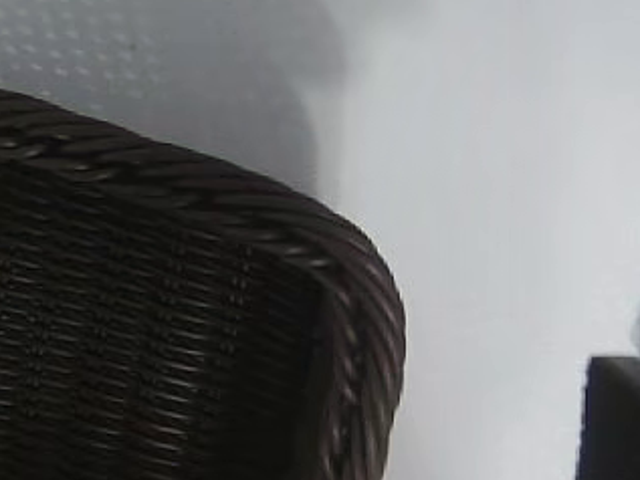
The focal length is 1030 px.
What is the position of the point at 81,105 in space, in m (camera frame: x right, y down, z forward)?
(-0.082, -0.046, 0.349)

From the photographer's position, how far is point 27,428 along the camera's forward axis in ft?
1.17

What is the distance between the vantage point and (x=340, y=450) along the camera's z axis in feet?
0.77

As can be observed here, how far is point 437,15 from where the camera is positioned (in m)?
0.33

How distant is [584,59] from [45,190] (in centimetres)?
18.1

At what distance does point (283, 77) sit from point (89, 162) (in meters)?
0.11

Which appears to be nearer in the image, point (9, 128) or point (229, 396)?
point (9, 128)

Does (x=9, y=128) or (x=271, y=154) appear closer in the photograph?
(x=9, y=128)

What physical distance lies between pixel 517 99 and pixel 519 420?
0.10 metres

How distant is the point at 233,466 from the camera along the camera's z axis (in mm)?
343

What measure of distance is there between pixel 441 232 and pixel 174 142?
93mm

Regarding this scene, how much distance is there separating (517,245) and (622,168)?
0.126 feet

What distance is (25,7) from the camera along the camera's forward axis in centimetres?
35.1

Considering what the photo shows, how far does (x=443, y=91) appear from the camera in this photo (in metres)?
0.33

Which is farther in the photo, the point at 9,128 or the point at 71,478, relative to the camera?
the point at 71,478

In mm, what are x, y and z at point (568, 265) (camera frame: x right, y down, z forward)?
(75, 7, 323)

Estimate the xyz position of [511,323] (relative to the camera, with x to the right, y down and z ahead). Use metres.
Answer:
(0.059, 0.025, 0.327)

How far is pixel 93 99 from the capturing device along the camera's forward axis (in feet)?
1.14

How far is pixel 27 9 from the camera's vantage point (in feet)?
1.15

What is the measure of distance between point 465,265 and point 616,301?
45mm

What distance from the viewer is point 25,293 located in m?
0.35
